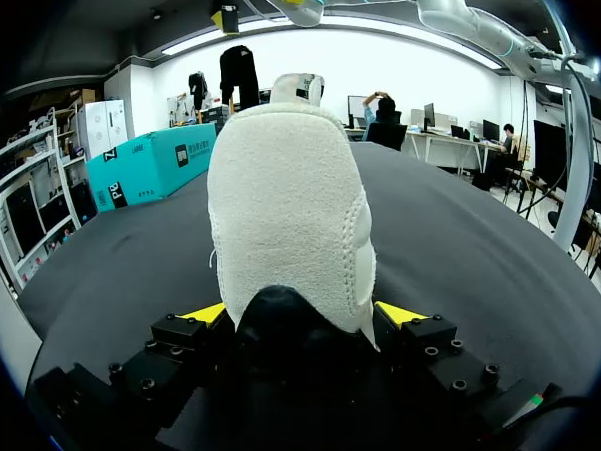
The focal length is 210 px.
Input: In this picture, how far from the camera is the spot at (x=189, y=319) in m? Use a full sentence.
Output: Measured from the camera, the spot at (x=189, y=319) is 0.070 metres away.
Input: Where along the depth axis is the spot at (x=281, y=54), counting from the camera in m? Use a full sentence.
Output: The camera's distance to the spot at (x=281, y=54) comes out to 2.417 metres.
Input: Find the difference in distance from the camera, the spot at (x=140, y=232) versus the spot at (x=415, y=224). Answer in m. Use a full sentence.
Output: The spot at (x=140, y=232) is farther from the camera than the spot at (x=415, y=224) by 0.039 metres.
